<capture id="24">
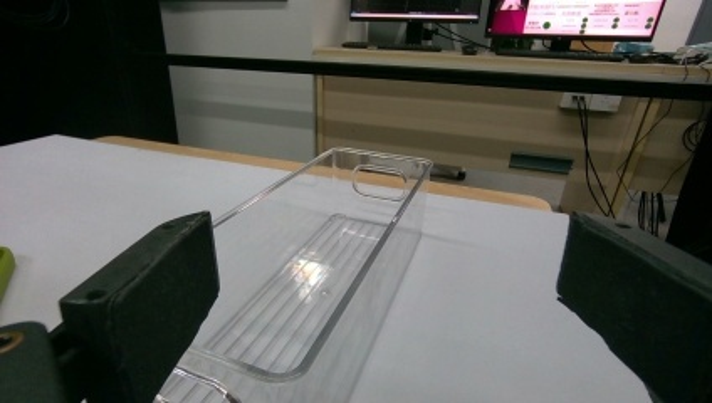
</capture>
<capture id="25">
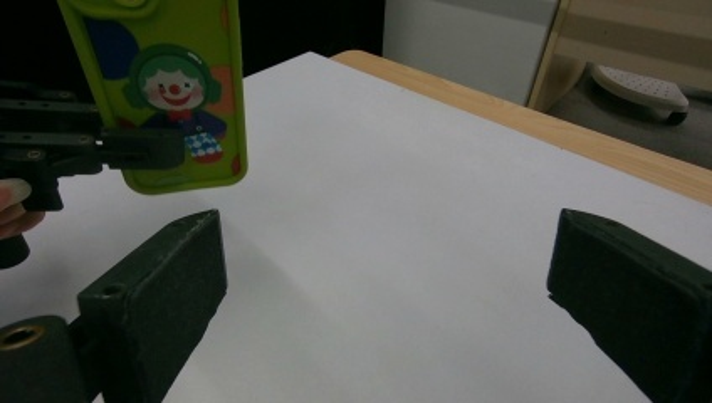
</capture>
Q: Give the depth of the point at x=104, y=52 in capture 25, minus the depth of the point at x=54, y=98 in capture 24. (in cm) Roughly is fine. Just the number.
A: -117
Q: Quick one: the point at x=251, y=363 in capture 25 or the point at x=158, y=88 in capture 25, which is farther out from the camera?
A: point at x=251, y=363 in capture 25
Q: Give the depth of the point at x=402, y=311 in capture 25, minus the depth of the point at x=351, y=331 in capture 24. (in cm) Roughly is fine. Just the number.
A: 9
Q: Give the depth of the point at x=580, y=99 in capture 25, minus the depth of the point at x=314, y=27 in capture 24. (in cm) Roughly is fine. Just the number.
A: 23
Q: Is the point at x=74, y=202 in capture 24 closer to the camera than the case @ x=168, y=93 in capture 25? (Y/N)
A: N
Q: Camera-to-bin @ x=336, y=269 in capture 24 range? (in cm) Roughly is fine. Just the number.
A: 29
